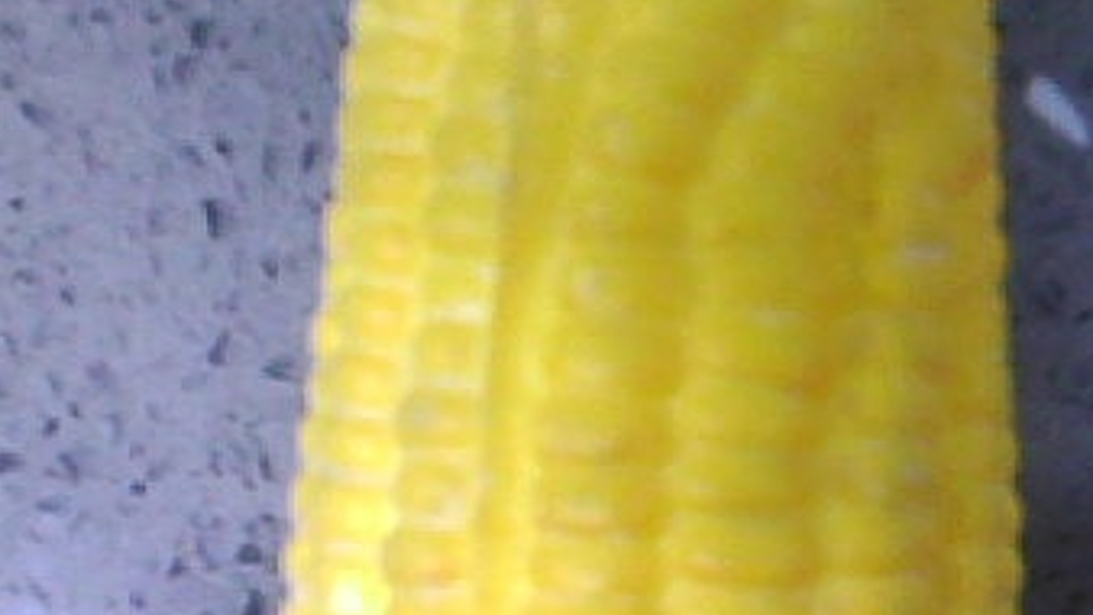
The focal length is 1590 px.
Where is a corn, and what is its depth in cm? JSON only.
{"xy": [654, 603], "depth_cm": 9.3}
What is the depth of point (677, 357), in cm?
9.5
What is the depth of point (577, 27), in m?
0.097
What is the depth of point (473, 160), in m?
0.098
